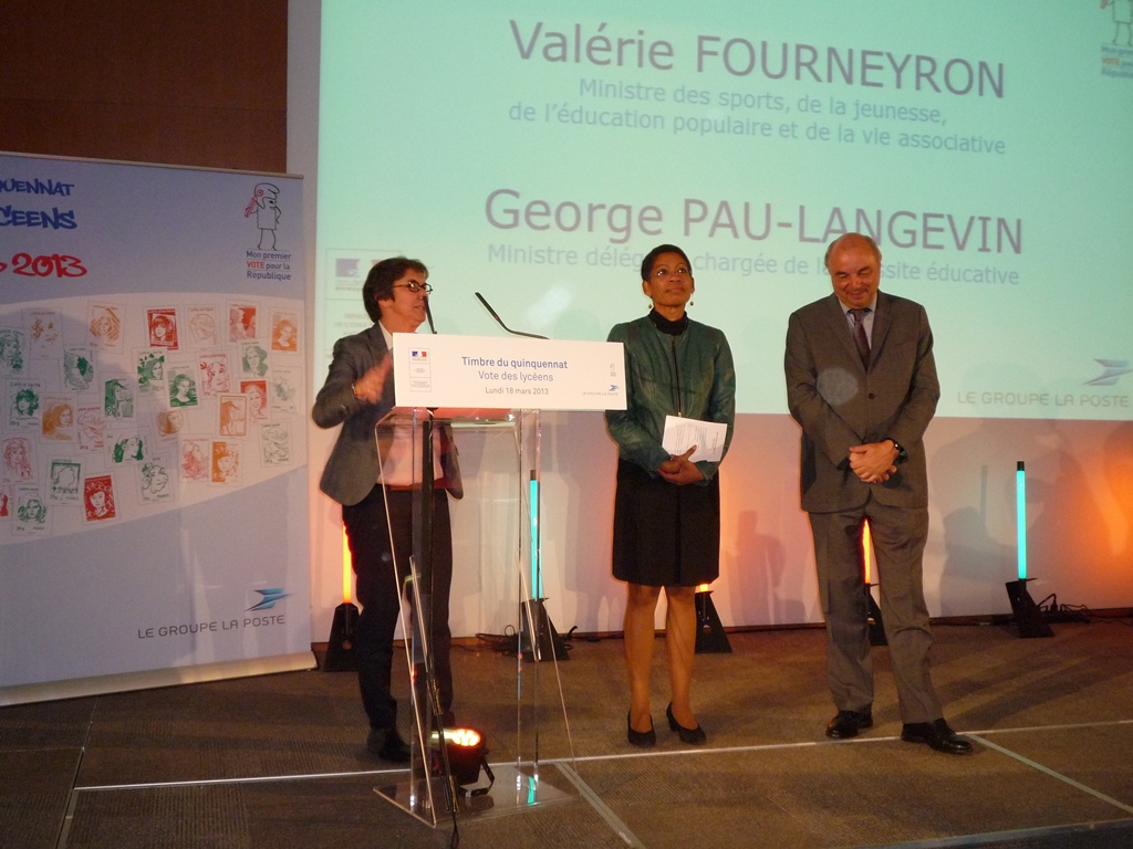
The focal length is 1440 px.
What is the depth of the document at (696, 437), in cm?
483.0
